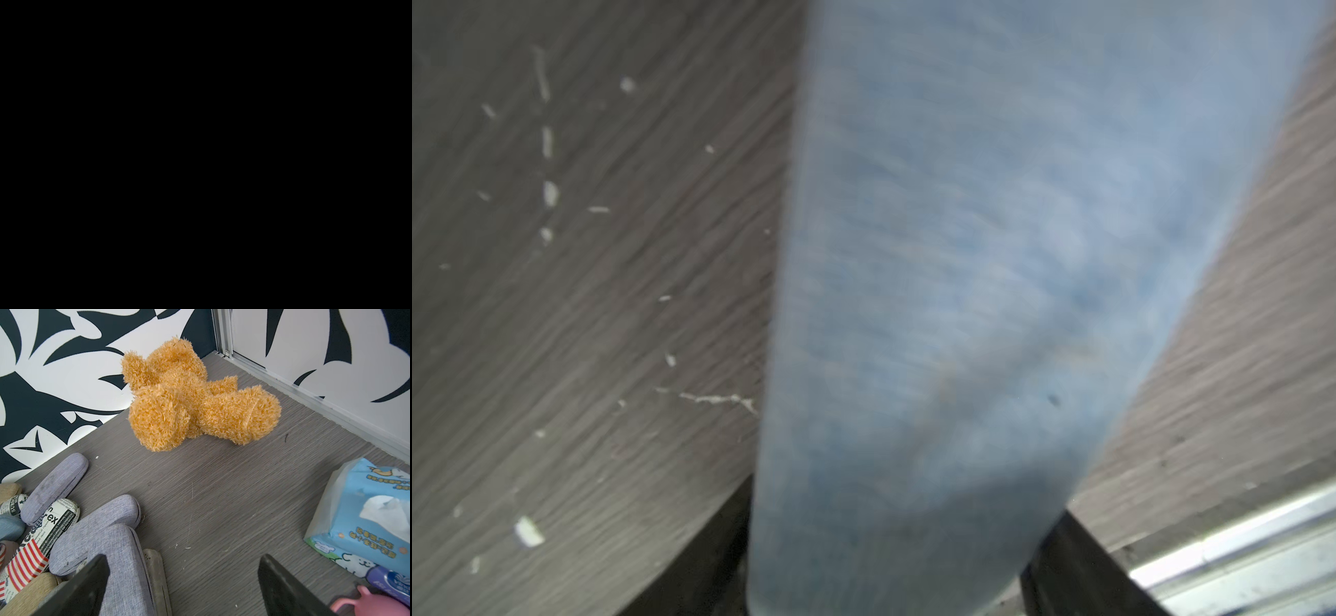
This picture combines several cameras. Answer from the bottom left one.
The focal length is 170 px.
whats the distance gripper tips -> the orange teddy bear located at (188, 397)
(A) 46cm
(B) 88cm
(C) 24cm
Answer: C
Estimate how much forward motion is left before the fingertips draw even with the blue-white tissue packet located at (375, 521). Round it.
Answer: 5cm.
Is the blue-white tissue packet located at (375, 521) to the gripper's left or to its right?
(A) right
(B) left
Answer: A
